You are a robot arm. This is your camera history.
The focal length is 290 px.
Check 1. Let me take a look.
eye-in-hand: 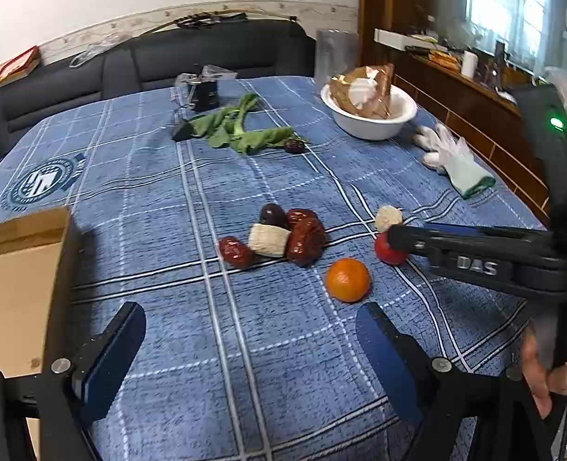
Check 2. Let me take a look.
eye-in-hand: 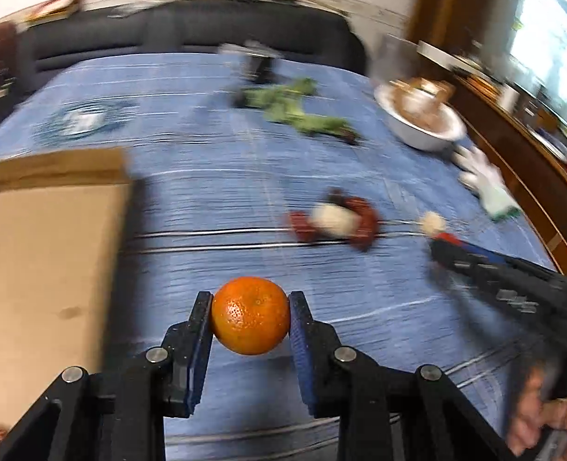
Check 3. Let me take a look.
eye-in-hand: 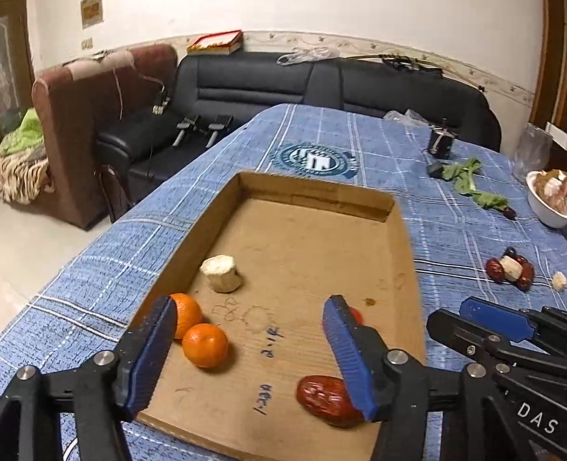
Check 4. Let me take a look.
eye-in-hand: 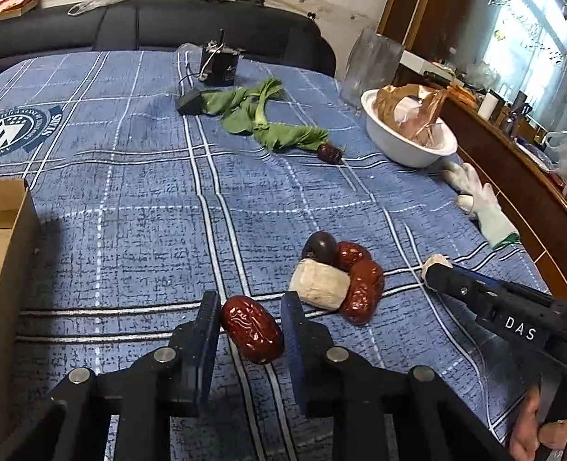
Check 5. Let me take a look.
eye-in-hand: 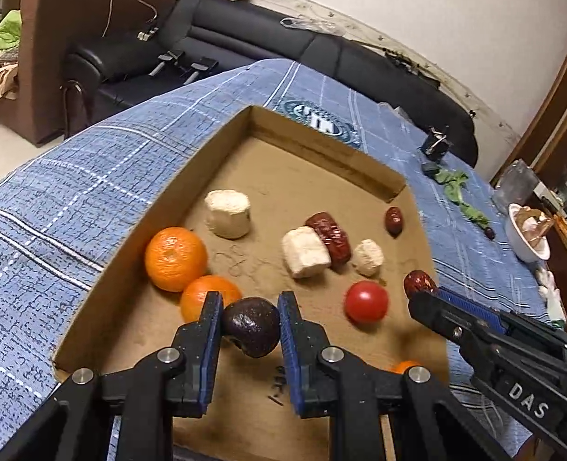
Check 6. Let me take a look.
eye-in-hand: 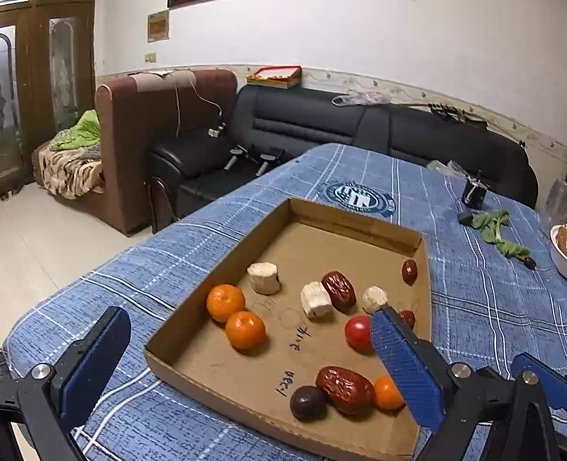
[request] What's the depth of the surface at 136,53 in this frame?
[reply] 215.1 centimeters
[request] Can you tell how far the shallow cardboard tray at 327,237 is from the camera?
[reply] 39.8 centimeters
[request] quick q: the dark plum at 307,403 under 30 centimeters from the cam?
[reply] yep
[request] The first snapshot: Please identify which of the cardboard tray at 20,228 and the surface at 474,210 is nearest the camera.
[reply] the cardboard tray at 20,228
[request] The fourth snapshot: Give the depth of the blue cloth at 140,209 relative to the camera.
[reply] 17.8 centimeters
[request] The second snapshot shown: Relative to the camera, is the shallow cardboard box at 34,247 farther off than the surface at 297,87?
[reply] nope
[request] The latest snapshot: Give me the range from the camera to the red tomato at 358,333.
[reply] 23.4 centimeters
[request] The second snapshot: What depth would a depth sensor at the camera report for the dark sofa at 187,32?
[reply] 98.6 centimeters
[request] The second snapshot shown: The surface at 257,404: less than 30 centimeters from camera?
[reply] yep
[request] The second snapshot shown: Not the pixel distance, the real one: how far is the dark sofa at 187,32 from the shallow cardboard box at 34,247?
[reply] 122.1 centimeters
